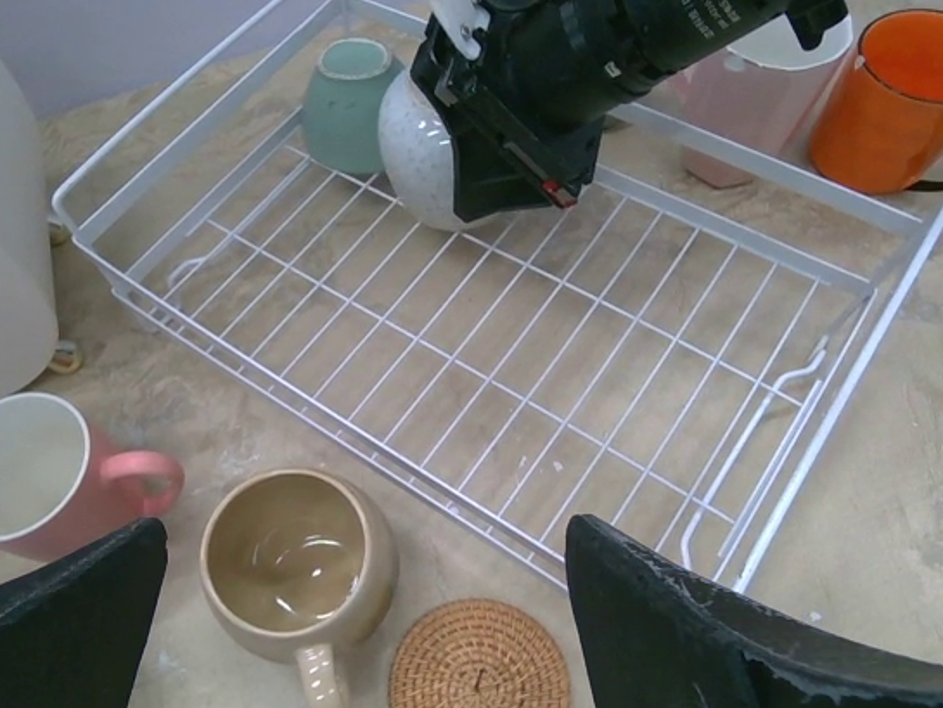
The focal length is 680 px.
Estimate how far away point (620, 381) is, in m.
0.444
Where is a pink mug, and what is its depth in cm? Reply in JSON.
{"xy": [33, 482], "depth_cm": 39.6}
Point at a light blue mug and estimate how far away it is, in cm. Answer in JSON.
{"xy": [355, 70], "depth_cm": 43.7}
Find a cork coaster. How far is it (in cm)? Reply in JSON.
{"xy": [480, 679], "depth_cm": 37.3}
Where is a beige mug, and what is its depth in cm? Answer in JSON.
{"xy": [298, 554], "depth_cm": 39.5}
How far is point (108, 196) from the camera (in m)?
0.555
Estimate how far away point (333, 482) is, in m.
0.340
